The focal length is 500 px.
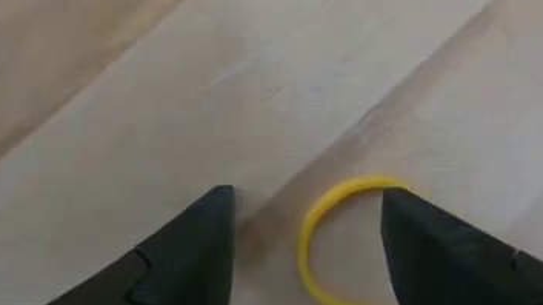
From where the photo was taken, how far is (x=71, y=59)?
0.257 ft

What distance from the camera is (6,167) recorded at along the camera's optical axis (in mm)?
86

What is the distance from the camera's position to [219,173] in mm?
88

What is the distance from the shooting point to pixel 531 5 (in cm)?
9.0

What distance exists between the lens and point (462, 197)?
9.7 cm

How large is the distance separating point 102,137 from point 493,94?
71 millimetres

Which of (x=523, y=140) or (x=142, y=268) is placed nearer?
(x=142, y=268)

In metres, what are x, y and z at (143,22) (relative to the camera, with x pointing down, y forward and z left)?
(-0.021, 0.080, 0.021)

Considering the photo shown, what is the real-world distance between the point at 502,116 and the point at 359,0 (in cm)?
3.5

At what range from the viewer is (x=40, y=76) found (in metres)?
0.083

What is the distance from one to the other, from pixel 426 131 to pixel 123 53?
5.6 centimetres

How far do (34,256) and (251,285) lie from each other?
0.040 m

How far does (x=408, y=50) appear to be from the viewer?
0.289ft

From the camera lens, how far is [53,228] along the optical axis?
0.088 meters

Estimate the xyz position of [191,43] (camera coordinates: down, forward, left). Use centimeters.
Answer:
(-1.8, 8.2, 1.3)

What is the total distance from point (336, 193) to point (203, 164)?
0.025 meters

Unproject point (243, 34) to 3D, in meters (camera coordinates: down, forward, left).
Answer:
(-0.020, 0.083, 0.005)

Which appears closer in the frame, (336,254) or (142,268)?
(142,268)

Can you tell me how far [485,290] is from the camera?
0.067m
